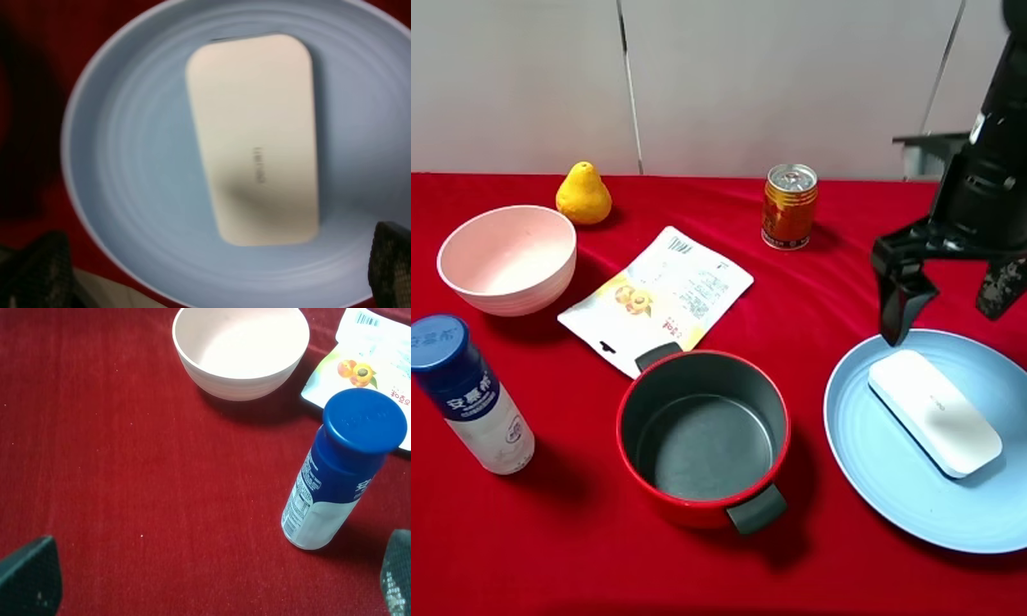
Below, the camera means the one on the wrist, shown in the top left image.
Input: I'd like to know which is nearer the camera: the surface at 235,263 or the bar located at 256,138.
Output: The bar located at 256,138.
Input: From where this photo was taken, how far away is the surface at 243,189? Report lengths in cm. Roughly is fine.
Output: ~22cm.
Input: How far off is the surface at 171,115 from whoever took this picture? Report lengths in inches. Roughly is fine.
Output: ~9in.
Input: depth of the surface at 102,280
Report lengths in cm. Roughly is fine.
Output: ~31cm.
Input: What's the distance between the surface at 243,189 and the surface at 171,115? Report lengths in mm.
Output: ~60mm.
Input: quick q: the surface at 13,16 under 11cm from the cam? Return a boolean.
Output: False
